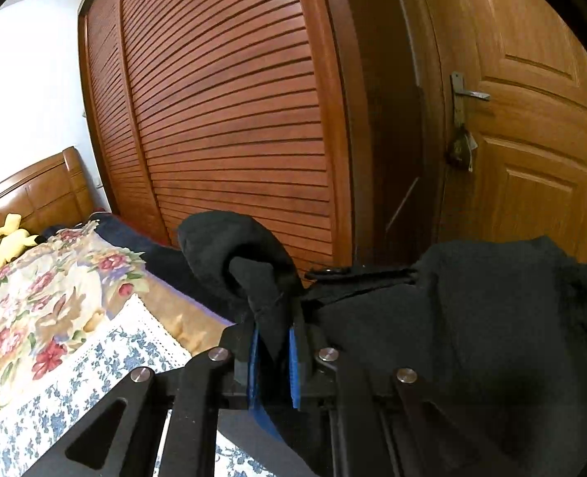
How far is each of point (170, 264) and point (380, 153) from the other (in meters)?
0.48

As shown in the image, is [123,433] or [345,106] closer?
[123,433]

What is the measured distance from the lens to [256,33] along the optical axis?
28.4 centimetres

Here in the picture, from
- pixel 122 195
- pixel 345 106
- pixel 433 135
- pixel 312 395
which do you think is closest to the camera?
pixel 312 395

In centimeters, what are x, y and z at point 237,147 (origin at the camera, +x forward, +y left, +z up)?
(42.4, 9.7, 16.1)

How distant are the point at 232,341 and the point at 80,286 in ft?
2.40

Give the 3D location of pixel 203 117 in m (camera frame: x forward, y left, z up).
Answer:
(0.430, 0.169, 0.236)

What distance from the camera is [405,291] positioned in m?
0.15

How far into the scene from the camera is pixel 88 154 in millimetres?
1201

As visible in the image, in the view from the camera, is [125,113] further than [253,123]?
Yes

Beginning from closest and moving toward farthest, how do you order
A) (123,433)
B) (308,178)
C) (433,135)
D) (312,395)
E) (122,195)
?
(123,433), (312,395), (308,178), (433,135), (122,195)

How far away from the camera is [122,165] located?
0.84 meters

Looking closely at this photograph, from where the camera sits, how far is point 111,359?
0.34 metres

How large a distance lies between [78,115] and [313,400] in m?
1.92

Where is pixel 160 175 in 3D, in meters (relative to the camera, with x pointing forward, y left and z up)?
(0.633, 0.370, 0.181)

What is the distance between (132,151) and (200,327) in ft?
2.29

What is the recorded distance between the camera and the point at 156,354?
0.34m

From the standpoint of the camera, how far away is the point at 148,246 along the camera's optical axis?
2.243ft

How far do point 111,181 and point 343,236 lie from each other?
126.1cm

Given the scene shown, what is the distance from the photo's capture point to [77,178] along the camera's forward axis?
3.710 feet

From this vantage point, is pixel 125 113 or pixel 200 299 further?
pixel 125 113

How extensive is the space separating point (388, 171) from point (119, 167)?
1048 mm

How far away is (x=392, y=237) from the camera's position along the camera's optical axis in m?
0.47
